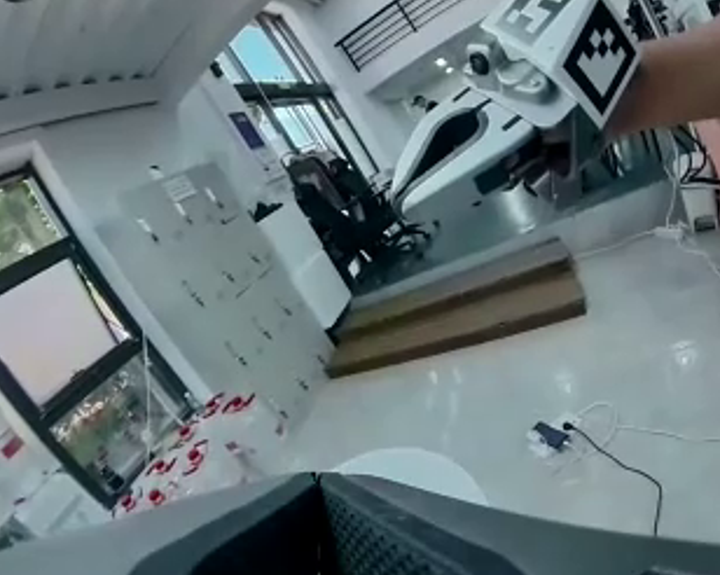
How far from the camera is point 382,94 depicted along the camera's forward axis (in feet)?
31.001

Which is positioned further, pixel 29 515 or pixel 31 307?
pixel 31 307

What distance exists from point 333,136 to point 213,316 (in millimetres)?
5755

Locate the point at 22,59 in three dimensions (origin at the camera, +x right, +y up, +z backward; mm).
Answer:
(-2196, 1584, -1497)

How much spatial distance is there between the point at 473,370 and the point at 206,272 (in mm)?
1912

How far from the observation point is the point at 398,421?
83.12 inches

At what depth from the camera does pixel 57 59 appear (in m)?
1.762

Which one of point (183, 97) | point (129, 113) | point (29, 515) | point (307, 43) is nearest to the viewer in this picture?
point (29, 515)

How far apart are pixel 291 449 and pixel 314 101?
6.837 metres

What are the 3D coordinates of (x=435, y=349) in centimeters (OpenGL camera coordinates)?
(56.1, -45.1, -255.8)

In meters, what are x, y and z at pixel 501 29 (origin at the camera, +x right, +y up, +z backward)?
(0.104, 0.182, -0.215)

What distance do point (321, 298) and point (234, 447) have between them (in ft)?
5.147

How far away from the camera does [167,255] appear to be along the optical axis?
208.3cm

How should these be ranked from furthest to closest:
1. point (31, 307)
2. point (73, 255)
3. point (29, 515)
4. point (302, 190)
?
point (302, 190), point (73, 255), point (31, 307), point (29, 515)

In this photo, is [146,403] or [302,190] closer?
[146,403]

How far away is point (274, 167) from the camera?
14.003 ft

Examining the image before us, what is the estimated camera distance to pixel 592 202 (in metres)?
2.544

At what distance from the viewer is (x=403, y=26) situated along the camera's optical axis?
7.870 metres

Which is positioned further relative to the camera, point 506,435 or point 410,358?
point 410,358

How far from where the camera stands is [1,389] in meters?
1.540

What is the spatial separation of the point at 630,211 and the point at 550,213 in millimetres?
629

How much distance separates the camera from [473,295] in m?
2.682

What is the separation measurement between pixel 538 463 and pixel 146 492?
2065 millimetres
